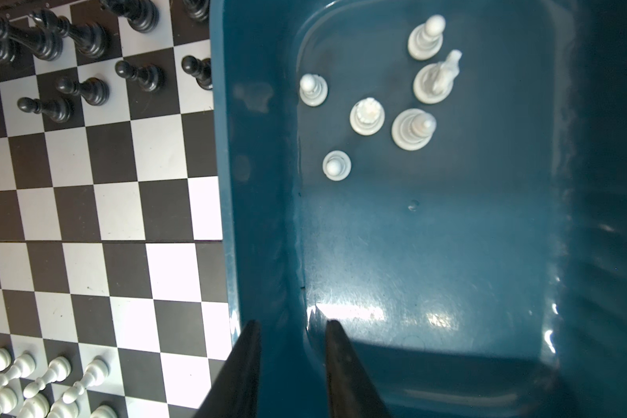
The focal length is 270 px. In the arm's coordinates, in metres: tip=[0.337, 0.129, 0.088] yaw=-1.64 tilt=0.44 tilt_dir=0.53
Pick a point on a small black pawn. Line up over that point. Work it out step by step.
Small black pawn: at (94, 88)
Going straight down, the gripper lands at: (319, 258)
Error right in the picture ≈ -0.132 m
Error up in the picture ≈ 0.096 m
Picture right, in the arm's axes = (cos(yaw), sin(yaw)) = (cos(-1.64), sin(-1.64)) = (-0.069, -0.998)
Picture up, in the arm's axes = (-sin(yaw), cos(yaw)) = (0.998, -0.069)
Move = error right · picture right + error up · picture up = -0.132 · (-0.069, -0.998) + 0.096 · (0.998, -0.069) = (0.105, 0.125) m
New position = tip + move = (0.337, 0.129) + (0.105, 0.125) = (0.442, 0.254) m
Length of the move = √(0.105² + 0.125²) = 0.163 m
Lined up before moving (within 0.02 m)? 0.163 ≥ 0.02, so no
